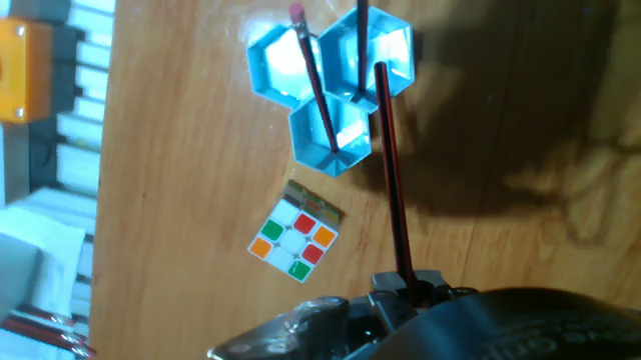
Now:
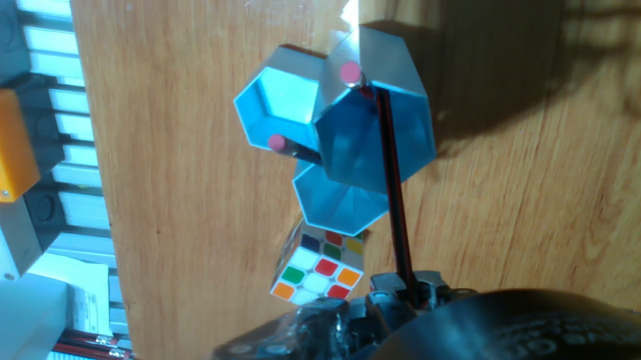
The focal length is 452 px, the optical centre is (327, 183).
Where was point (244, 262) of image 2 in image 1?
[222, 237]
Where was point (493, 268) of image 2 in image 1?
[455, 262]
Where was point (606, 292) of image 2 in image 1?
hidden
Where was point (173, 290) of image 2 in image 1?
[145, 264]
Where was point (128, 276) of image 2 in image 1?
[103, 244]
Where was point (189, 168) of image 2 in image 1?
[188, 132]
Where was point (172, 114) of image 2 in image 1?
[183, 78]
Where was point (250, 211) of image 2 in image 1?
[237, 181]
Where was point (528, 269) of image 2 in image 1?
[487, 266]
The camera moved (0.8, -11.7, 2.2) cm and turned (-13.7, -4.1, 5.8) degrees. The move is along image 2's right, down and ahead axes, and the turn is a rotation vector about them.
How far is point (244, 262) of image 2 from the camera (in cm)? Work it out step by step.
Match in image 1: (222, 237)
Lens distortion: small
With the camera's turn undone = (222, 237) rotated by (13.7, 4.1, -5.8) degrees = (256, 137)
Shift in y = 137 - 262 = -125 px
Pixels from centre = 137 - 183 = -46 px
Depth = (focal length · move down - pixels from centre · move ahead) / shift = (452 · (-11.7) - (-46) · 2.2) / (-125) = (-5288.4 - (-101.2)) / (-125) = -5187.2 / (-125) = 41.5 cm
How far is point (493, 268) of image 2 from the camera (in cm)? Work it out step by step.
Match in image 1: (455, 262)
Lens distortion: small
With the camera's turn undone = (455, 262) rotated by (13.7, 4.1, -5.8) degrees = (491, 139)
Shift in y = 139 - 268 = -129 px
Pixels from centre = 139 - 183 = -44 px
Depth = (focal length · move down - pixels from centre · move ahead) / shift = (452 · (-11.7) - (-44) · 2.2) / (-129) = (-5288.4 - (-96.8)) / (-129) = -5191.6 / (-129) = 40.2 cm
